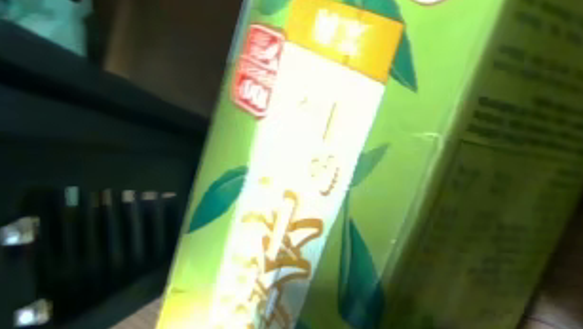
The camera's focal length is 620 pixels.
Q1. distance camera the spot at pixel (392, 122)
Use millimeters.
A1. 83 millimeters

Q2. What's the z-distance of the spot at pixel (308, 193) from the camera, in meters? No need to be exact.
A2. 0.09 meters

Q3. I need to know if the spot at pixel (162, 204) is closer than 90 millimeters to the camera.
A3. no

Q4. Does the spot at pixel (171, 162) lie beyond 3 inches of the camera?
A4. yes

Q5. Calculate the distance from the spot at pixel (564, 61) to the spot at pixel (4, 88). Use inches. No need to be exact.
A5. 4 inches

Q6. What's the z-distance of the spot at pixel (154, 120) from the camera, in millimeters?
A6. 127 millimeters

